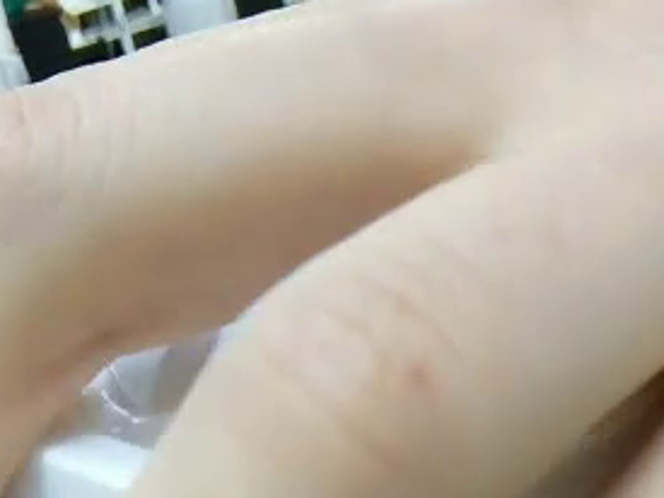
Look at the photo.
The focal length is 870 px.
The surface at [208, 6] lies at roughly 4656 millimeters from the camera.
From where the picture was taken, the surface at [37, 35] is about 4058 millimeters away.
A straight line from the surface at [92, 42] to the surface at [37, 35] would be 664 millimeters long.
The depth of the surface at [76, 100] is 75 millimeters.
